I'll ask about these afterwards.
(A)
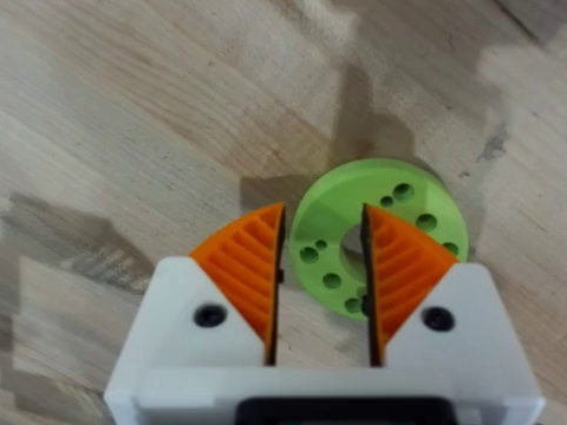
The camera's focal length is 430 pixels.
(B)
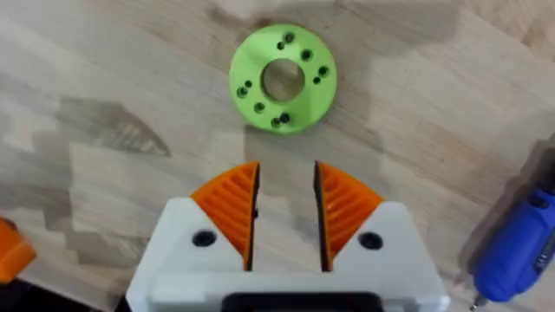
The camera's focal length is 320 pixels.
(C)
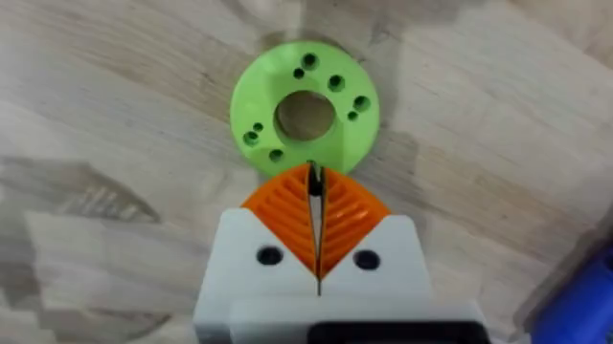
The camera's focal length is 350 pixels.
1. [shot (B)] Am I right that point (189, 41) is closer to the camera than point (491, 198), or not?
yes
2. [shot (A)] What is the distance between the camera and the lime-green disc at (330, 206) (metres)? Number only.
0.200
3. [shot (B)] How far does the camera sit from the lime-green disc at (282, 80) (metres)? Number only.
0.271
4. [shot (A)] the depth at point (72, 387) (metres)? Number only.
0.319
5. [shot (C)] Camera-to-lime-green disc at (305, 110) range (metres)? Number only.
0.223
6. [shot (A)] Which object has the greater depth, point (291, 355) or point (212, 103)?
point (291, 355)
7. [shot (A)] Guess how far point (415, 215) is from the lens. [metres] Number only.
0.199
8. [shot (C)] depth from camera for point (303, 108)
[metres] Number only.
0.222
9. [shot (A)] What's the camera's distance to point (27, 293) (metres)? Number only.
0.285
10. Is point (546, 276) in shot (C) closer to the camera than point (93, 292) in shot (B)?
yes
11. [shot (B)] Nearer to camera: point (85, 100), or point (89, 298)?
point (85, 100)
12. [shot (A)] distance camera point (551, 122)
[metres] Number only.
0.197
